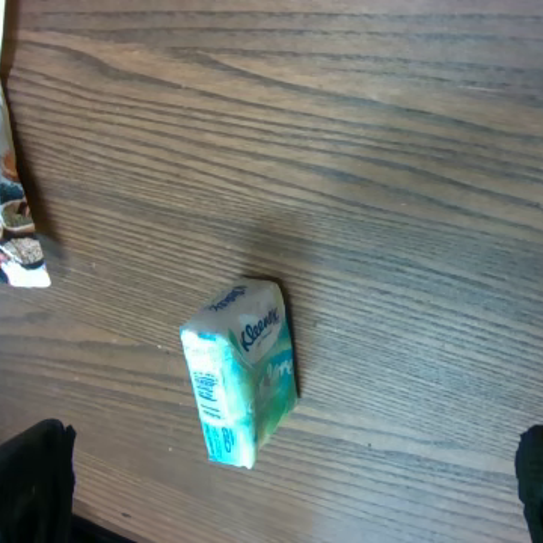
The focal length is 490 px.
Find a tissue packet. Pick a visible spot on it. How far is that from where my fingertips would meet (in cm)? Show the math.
Where the fingertips would meet: at (306, 449), depth: about 9.5 cm
Tissue packet: at (237, 340), depth: about 20.2 cm
Ahead = object depth - fingertip depth = 20.2 - 9.5 = 10.7 cm
Right of the fingertips: about -2.9 cm
Down from the fingertips: about -0.6 cm
Total distance = sqrt(ahead^2 + right^2 + down^2) = sqrt(10.7^2 + (-2.9)^2 + (-0.6)^2) = 11.1 cm
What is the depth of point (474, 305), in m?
0.208
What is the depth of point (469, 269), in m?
0.202
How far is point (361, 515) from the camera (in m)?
0.285
